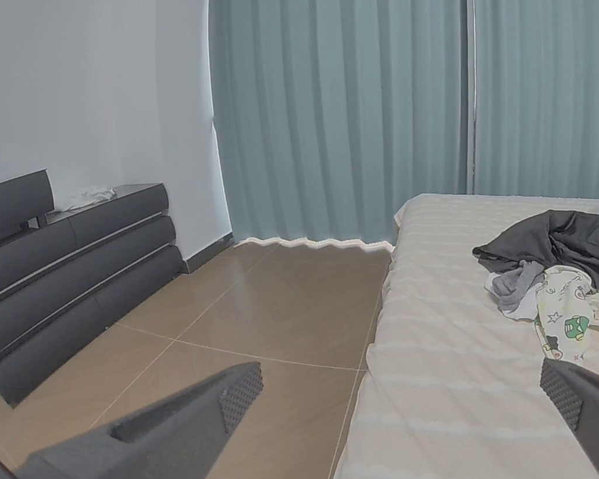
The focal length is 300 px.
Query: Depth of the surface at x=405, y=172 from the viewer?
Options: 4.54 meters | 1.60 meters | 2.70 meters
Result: 1.60 meters
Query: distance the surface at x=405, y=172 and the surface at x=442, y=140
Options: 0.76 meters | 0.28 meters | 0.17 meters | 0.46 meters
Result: 0.28 meters
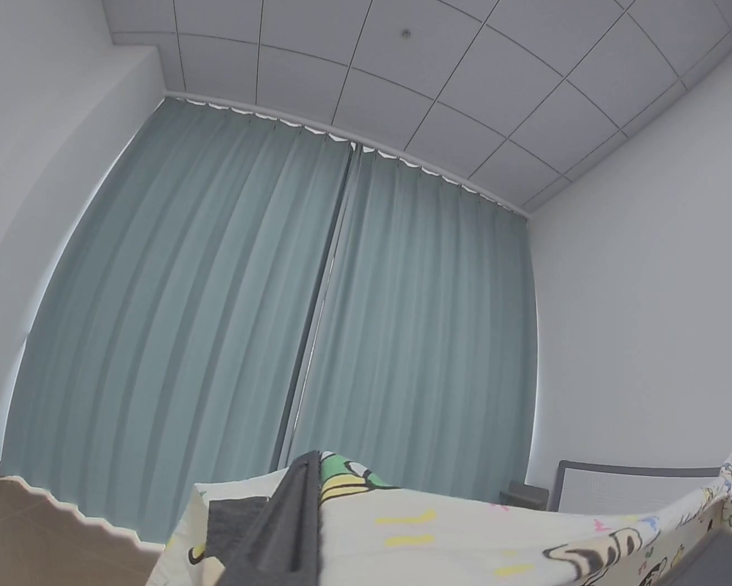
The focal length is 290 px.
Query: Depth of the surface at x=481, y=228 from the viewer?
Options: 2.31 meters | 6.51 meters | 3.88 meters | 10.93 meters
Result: 2.31 meters
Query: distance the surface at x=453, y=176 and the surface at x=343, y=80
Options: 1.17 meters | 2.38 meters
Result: 1.17 meters
